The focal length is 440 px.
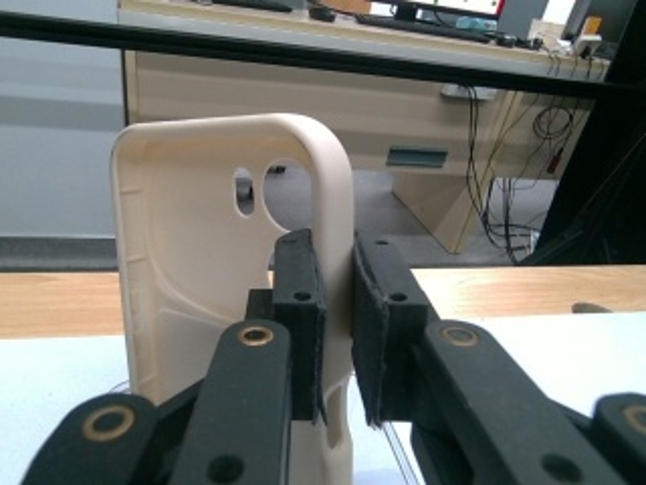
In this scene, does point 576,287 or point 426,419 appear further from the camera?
point 576,287

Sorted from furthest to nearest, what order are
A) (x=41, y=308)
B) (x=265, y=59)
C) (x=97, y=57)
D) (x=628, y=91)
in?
1. (x=628, y=91)
2. (x=97, y=57)
3. (x=265, y=59)
4. (x=41, y=308)

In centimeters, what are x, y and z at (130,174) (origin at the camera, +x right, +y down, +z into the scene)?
(-6.5, -2.3, 14.2)

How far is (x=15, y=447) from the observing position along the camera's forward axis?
19.6 centimetres

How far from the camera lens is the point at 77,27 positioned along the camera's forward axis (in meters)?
0.773

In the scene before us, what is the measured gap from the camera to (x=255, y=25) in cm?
113.7

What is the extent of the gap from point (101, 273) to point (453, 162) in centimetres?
140.3

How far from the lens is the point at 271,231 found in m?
0.137

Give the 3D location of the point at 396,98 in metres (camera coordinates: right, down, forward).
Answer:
(0.223, -0.444, 1.366)

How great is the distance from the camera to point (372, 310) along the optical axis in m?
0.083

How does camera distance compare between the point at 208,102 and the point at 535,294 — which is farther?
the point at 208,102

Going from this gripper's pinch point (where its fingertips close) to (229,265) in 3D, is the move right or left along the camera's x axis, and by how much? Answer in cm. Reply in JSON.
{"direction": "left", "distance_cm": 3.2}

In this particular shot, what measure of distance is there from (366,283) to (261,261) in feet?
0.191

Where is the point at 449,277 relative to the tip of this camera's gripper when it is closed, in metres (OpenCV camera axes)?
(0.121, 0.027, 0.322)

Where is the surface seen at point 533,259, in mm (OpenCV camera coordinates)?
(703, 58, 1525)

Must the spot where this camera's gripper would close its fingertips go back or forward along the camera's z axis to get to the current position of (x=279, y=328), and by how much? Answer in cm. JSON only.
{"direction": "back", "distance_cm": 4.2}

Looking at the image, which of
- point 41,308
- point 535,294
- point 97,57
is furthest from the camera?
point 97,57

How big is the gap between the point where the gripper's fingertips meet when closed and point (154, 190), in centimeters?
7.2

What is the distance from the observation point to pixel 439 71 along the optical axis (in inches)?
39.97

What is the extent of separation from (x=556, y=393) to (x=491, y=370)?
279mm

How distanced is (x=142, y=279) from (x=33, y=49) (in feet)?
3.863

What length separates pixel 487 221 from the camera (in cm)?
174.4

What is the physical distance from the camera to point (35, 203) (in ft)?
3.926

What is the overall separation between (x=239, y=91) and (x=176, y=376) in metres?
1.185

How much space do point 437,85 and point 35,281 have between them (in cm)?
130.3

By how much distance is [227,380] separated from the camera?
0.198 feet

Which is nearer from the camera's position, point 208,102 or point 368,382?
point 368,382
